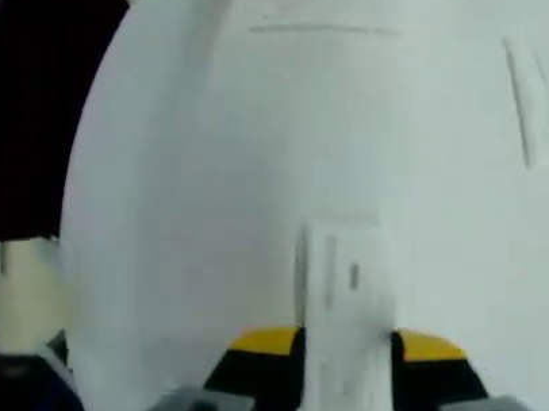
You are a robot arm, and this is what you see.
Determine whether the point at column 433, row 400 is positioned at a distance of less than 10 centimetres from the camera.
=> Yep.
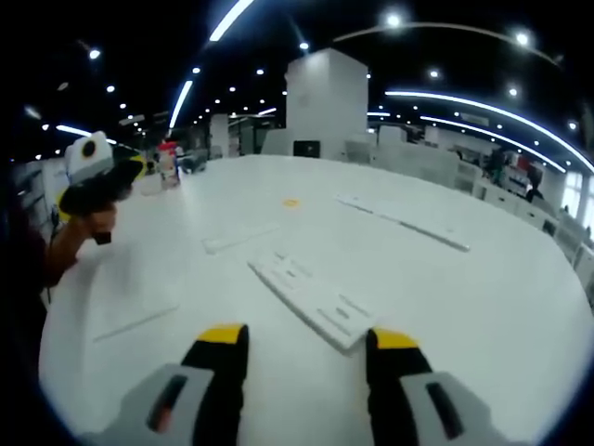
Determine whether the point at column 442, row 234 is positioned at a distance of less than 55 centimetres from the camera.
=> Yep.
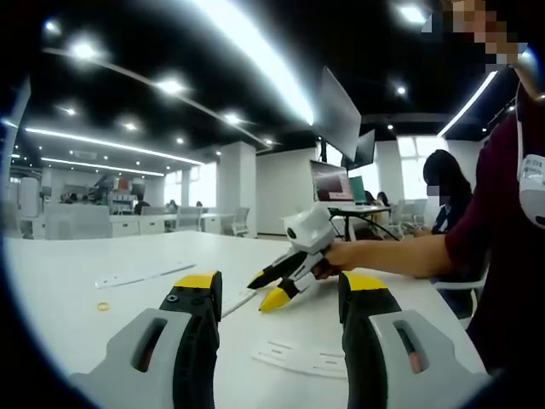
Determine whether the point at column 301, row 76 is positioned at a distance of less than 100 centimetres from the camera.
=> Nope.
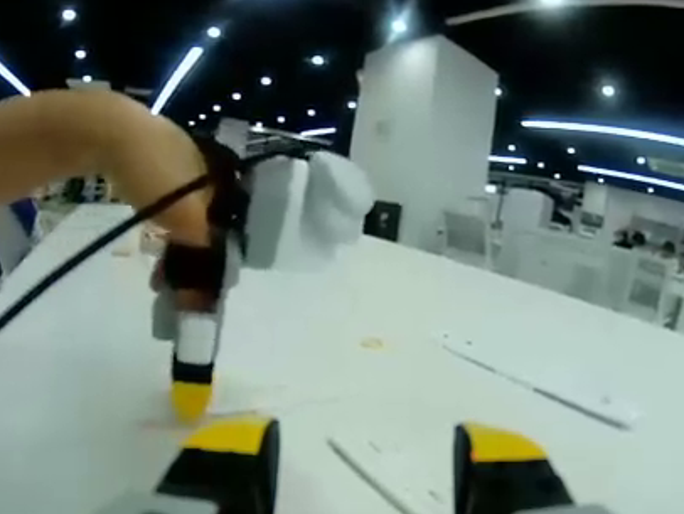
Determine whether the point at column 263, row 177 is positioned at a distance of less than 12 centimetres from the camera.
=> Nope.
